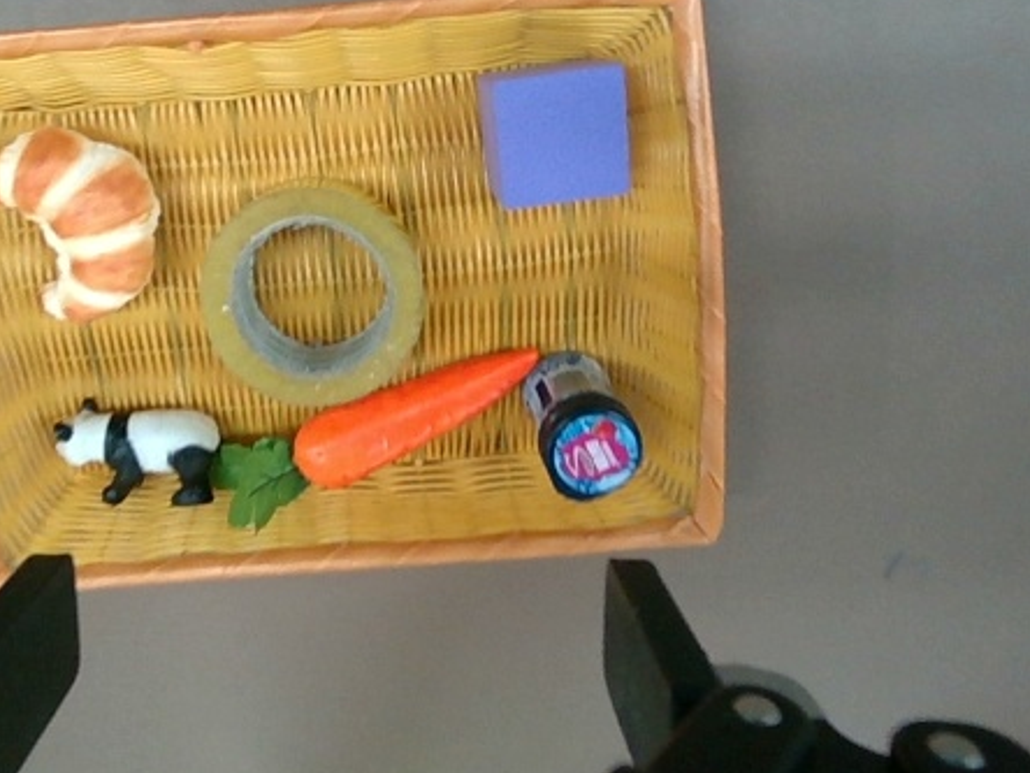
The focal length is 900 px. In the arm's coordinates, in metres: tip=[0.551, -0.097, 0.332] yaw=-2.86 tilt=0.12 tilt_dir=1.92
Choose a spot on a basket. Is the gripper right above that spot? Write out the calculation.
Basket: at (356, 94)
Spot straight below the gripper: (373, 260)
Error right in the picture ≈ -0.006 m
Error up in the picture ≈ 0.089 m
Picture right, in the arm's axes = (cos(yaw), sin(yaw)) = (cos(-2.86), sin(-2.86)) = (-0.961, -0.278)
Picture up, in the arm's axes = (-sin(yaw), cos(yaw)) = (0.278, -0.961)
Move = error right × picture right + error up × picture up = -0.006 × (-0.961, -0.278) + 0.089 × (0.278, -0.961) = (0.031, -0.084) m
Target = tip + move = (0.551, -0.097) + (0.031, -0.084) = (0.582, -0.181) m
Length of the move = √(0.031² + (-0.084)²) = 0.090 m
Lined up (within 0.02 m)? 0.090 ≥ 0.02, so no
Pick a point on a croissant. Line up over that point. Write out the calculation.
Croissant: at (89, 193)
Spot straight below the gripper: (373, 260)
Error right in the picture ≈ -0.136 m
Error up in the picture ≈ 0.046 m
Picture right, in the arm's axes = (cos(yaw), sin(yaw)) = (cos(-2.86), sin(-2.86)) = (-0.961, -0.278)
Picture up, in the arm's axes = (-sin(yaw), cos(yaw)) = (0.278, -0.961)
Move = error right × picture right + error up × picture up = -0.136 × (-0.961, -0.278) + 0.046 × (0.278, -0.961) = (0.143, -0.006) m
Target = tip + move = (0.551, -0.097) + (0.143, -0.006) = (0.694, -0.103) m
Length of the move = √(0.143² + (-0.006)²) = 0.143 m
Lined up to begin with (within 0.02 m)? 0.143 ≥ 0.02, so no
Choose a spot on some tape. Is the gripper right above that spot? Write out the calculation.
Tape: at (300, 372)
Spot straight below the gripper: (373, 260)
Error right in the picture ≈ -0.038 m
Error up in the picture ≈ -0.048 m
Picture right, in the arm's axes = (cos(yaw), sin(yaw)) = (cos(-2.86), sin(-2.86)) = (-0.961, -0.278)
Picture up, in the arm's axes = (-sin(yaw), cos(yaw)) = (0.278, -0.961)
Move = error right × picture right + error up × picture up = -0.038 × (-0.961, -0.278) + (-0.048) × (0.278, -0.961) = (0.023, 0.057) m
Target = tip + move = (0.551, -0.097) + (0.023, 0.057) = (0.574, -0.040) m
Length of the move = √(0.023² + 0.057²) = 0.061 m
Lined up (within 0.02 m)? 0.061 ≥ 0.02, so no
